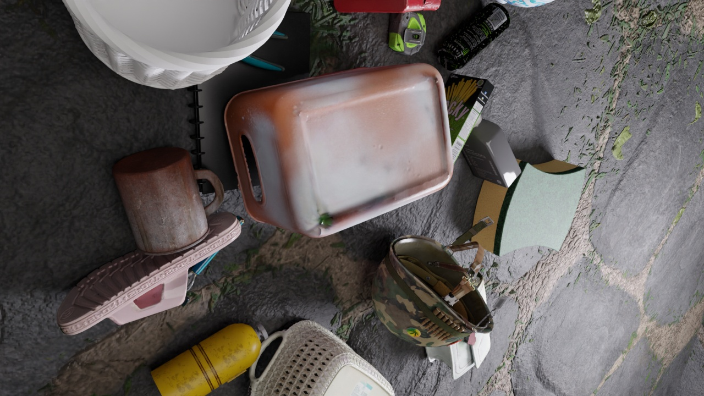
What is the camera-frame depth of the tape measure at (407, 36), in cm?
76.8
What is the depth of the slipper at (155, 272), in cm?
63.5
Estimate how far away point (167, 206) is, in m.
0.566
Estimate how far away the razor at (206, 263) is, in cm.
70.6
